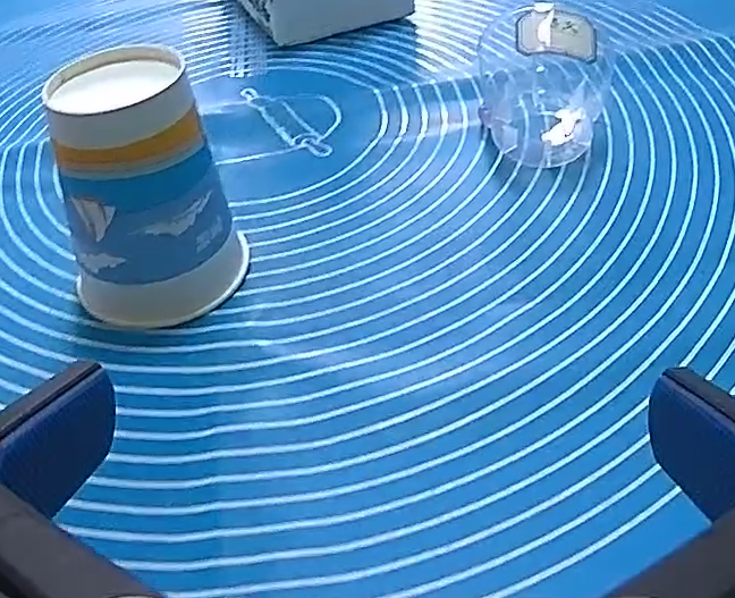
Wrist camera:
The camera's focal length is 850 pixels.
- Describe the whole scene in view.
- A blue surface with pale curved lines and a rolling pin drawing fills the view, with gripper fingers at the lower left and right. An upside-down paper cup stands on the left and a clear plastic container sits at the upper right. Part of a pale object is visible at the top edge.
- Judge whether point (275,143) lies more than 40in away from the camera.
- No.
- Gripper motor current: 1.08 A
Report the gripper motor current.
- The gripper motor current is 1.08 A.
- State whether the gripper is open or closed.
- It is open.
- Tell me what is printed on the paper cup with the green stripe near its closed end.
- The stripe is yellow-orange rather than green, and the cup shows a white sailboat on a blue band.
